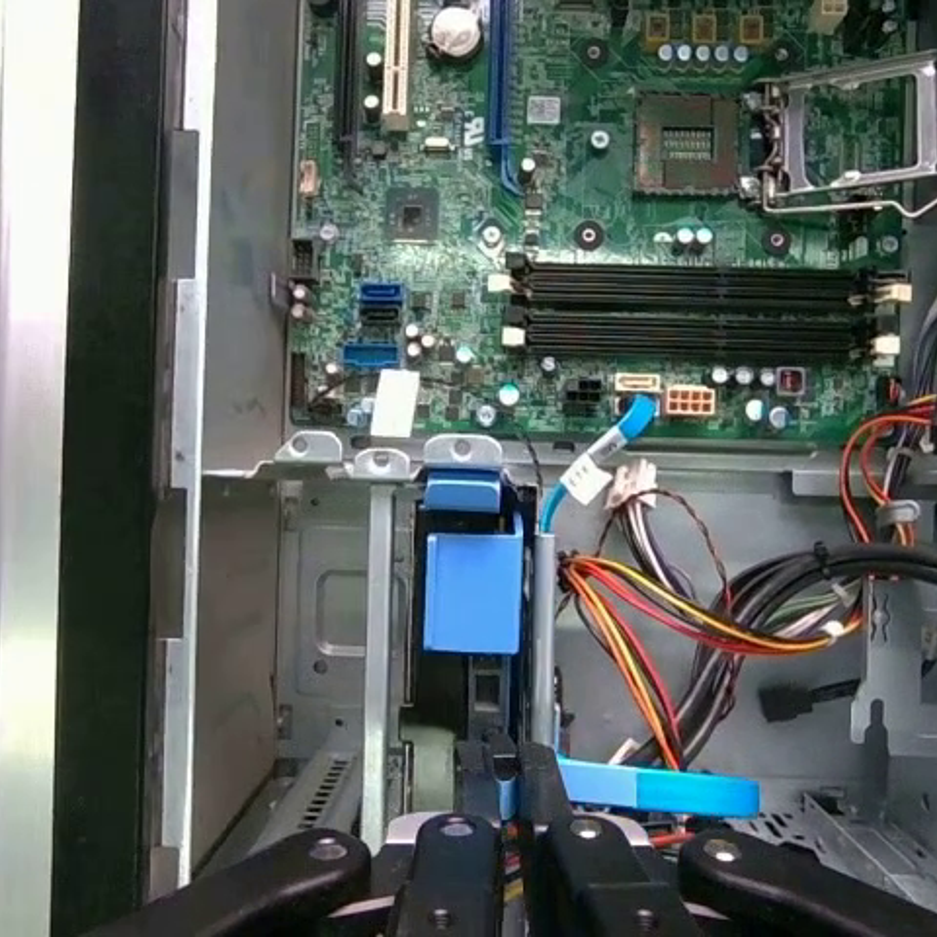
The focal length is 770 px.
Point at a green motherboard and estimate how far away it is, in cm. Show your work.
Position in the image: (535, 235)
Edge pixels: (294, 210), (901, 223)
Size in pixels = sqrt((901 - 294)**2 + (223 - 210)**2) = 607 px
Actual size ~ 24.2 cm
Distance = focal length * actual size / size in pixels = 770 * 24.2 / 607 = 30.7 cm
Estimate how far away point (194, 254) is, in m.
0.16
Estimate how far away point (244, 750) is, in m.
0.27
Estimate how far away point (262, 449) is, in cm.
29.3
